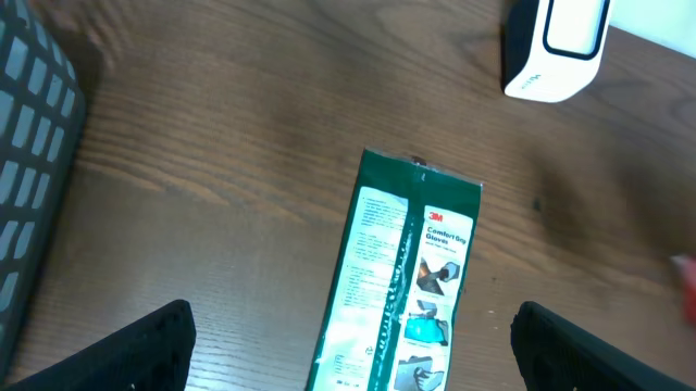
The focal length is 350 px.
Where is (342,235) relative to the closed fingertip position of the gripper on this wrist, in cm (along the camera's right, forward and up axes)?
(-0.8, 26.5, -0.6)

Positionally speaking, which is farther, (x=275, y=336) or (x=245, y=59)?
(x=245, y=59)

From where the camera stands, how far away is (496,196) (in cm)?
40.7

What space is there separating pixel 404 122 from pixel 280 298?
8.95 inches

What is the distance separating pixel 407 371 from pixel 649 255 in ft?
1.168

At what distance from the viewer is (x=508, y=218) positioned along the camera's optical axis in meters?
0.406

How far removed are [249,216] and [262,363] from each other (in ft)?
0.450

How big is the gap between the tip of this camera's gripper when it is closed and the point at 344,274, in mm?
256

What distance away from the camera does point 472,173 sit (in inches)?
15.91

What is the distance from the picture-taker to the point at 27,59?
8.89 inches

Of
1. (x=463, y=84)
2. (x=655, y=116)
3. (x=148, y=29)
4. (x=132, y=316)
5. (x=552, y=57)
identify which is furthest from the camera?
(x=655, y=116)

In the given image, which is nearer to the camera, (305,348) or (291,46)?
(305,348)

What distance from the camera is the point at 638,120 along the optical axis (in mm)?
475

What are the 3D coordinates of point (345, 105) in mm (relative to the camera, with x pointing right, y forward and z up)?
(-6, 381, 97)

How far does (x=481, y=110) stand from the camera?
419 mm

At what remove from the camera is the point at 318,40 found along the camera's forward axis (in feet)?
1.262

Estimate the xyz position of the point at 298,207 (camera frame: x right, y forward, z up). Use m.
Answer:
(-0.052, 0.354, -0.012)

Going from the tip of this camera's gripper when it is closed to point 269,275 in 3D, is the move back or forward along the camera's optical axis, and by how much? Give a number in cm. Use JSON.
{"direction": "forward", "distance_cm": 24.3}

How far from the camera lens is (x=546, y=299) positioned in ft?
1.320

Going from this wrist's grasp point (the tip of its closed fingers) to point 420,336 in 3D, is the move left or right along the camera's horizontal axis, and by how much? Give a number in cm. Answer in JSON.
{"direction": "right", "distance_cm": 6.9}

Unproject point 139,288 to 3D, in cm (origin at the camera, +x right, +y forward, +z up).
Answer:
(-18.8, 31.2, -8.2)

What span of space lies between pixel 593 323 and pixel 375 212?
0.971 ft

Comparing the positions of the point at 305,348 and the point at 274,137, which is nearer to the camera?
the point at 305,348

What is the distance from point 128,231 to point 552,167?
46.7cm

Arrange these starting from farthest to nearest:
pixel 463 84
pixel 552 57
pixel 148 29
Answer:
1. pixel 463 84
2. pixel 552 57
3. pixel 148 29

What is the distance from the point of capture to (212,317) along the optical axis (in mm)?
321

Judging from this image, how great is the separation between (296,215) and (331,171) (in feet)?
0.192
